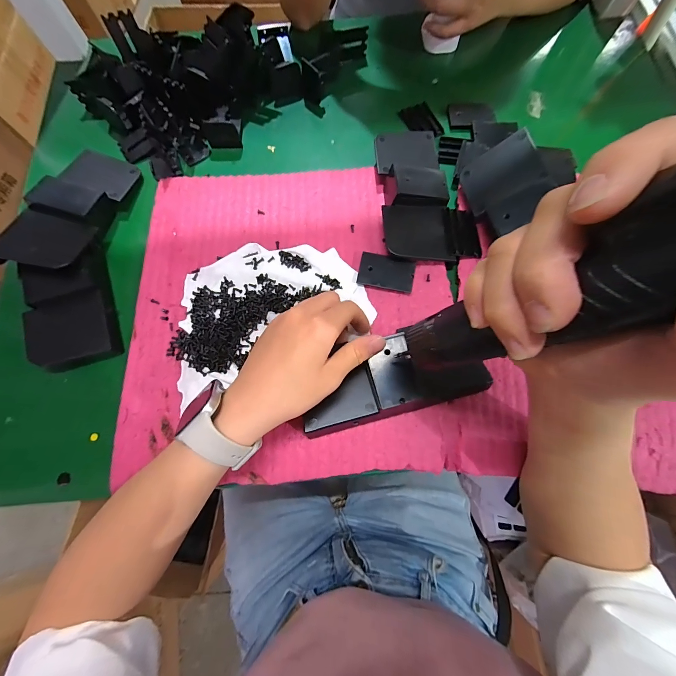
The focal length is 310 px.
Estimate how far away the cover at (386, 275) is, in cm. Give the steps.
Opposite edges: (358, 268), (414, 278)
True size ≈ 5.7 cm
Size in pixels = sqrt((414 - 358)^2 + (278 - 268)^2) = 57 px
Depth = focal length * true size / size in pixels = 310 * 5.7 / 57 = 31.0 cm
